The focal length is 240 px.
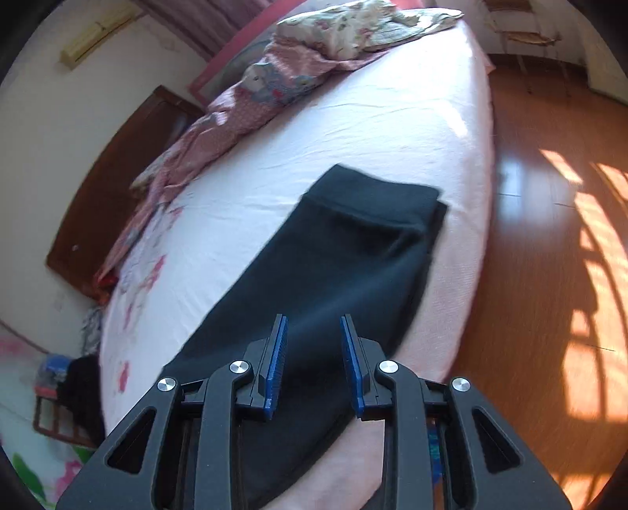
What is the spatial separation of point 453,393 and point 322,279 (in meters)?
0.141

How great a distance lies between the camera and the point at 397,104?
0.264 m

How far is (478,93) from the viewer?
22.7 cm

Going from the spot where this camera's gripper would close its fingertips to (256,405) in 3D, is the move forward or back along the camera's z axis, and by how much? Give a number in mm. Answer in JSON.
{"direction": "back", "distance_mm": 67}

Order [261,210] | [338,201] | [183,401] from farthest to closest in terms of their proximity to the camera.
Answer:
[261,210] → [338,201] → [183,401]

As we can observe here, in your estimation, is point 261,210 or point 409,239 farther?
point 261,210

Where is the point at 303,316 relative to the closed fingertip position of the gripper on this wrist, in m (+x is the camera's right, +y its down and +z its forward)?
(-0.009, 0.004, 0.053)

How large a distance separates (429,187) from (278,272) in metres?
0.156

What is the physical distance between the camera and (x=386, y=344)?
143mm

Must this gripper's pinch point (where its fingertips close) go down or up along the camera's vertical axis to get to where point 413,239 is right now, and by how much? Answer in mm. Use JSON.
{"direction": "up", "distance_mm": 54}

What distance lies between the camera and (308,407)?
149mm

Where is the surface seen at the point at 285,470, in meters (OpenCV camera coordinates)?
(-0.021, 0.152, 0.130)

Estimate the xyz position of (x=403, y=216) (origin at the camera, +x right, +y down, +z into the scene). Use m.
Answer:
(0.068, -0.036, 0.174)

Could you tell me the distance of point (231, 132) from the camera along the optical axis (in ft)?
1.887

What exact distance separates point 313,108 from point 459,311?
43.3 centimetres

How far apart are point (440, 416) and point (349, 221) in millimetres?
161

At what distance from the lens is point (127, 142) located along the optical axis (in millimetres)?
1334

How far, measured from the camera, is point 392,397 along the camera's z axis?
0.064 meters

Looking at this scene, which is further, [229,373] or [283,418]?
[283,418]

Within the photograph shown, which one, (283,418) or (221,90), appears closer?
(283,418)

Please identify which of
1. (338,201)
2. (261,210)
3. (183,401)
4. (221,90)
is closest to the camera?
(183,401)

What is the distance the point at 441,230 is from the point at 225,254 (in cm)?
27.6

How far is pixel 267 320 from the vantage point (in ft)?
0.676

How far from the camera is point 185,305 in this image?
0.340 m

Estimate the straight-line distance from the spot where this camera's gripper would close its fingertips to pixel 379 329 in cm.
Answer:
4.3

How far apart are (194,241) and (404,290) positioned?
0.423 m

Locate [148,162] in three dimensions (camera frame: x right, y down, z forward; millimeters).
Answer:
(-1333, -819, 1497)
